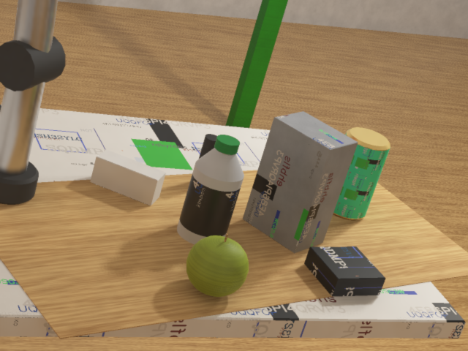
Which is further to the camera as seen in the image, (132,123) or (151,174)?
(132,123)

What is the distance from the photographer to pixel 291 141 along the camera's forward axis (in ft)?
4.677

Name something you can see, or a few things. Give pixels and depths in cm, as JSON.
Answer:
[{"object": "can", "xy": [362, 173], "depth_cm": 155.4}, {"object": "box", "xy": [299, 180], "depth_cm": 142.8}]

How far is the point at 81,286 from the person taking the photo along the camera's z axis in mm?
1246

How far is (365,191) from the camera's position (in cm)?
156.9

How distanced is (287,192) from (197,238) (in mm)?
137

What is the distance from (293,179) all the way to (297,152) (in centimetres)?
3.7

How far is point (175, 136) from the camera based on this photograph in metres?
1.694

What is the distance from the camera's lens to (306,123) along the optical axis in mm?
1449

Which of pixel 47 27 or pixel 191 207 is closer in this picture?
pixel 47 27

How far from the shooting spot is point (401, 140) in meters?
3.726

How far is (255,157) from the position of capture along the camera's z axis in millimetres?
1704

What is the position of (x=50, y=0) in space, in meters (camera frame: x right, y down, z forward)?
(-0.212, -0.203, 1.275)

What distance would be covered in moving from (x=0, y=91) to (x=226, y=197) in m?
1.954

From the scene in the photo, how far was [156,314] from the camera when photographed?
123.6 cm

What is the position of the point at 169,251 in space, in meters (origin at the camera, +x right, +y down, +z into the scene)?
(-0.081, 0.094, 1.371)

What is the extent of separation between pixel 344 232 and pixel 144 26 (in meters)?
2.634

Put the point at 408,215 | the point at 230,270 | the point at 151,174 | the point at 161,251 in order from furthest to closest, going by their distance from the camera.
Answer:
the point at 408,215 > the point at 151,174 > the point at 161,251 > the point at 230,270
